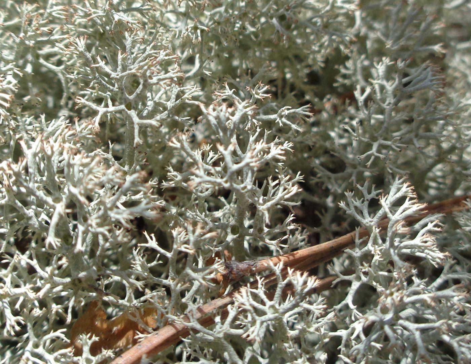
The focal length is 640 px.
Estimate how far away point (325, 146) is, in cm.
11.1
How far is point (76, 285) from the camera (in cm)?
9.1
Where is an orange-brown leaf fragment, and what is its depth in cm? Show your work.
Position in the image: (109, 328)
Edges: (70, 334), (156, 320)
Span in pixels = √((156 − 70)² + (334 − 320)²) = 87 px
Actual span ≈ 1.3 cm
Distance from the camera = focal length × actual span / span in pixels = 640 × 1.3 / 87 = 9.6 cm
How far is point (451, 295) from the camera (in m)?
0.09
